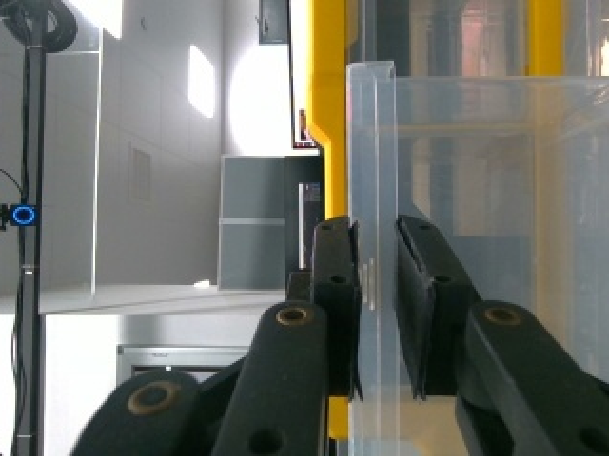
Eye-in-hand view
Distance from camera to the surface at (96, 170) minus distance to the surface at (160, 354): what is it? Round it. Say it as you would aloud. one hundred four centimetres
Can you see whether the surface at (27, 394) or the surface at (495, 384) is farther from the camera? the surface at (27, 394)
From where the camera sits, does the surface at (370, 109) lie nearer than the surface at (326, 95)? yes
